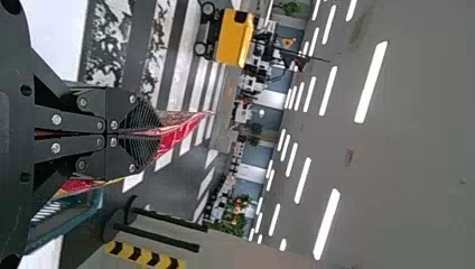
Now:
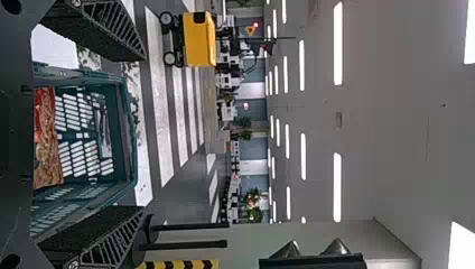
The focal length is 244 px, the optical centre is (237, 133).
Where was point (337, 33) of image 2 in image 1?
[373, 71]
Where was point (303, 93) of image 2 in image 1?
[321, 118]
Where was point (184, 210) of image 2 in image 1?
[170, 198]
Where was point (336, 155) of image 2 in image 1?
[335, 191]
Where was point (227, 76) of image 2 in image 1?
[252, 79]
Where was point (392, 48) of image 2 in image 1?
[425, 105]
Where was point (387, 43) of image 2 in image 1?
[421, 98]
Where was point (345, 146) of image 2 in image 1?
[347, 186]
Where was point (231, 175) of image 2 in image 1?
[227, 174]
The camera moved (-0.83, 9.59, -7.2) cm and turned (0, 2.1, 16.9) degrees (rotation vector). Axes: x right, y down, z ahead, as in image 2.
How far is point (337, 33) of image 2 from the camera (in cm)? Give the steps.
Same point in image 1: (373, 71)
Lens distortion: small
Without the rotation = (373, 71) rotated by (0, -2.1, -16.9) degrees = (338, 37)
Parallax in y = 37 - 33 = 4 px, too small to triangulate
Depth by eye ≈ 384.0 cm
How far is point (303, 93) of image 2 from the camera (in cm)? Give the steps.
Same point in image 1: (321, 118)
Lens distortion: small
Without the rotation = (321, 118) rotated by (0, -2.1, -16.9) degrees = (303, 96)
Parallax in y = 96 - 93 = 3 px, too small to triangulate
Depth by eye ≈ 633.5 cm
